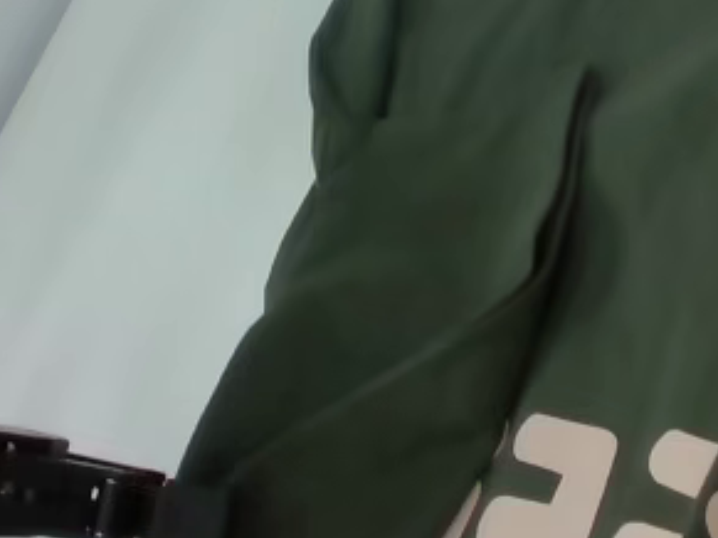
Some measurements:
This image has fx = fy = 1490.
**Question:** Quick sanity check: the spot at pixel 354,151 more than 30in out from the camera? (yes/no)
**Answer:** No.

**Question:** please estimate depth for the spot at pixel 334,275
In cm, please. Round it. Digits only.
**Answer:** 43

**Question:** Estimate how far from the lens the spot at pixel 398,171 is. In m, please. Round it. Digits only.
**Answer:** 0.44

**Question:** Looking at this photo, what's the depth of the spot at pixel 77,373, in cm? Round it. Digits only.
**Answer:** 59

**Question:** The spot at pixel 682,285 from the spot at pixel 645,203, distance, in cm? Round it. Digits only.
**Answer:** 3

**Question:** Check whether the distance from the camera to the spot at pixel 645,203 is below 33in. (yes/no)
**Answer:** Yes.

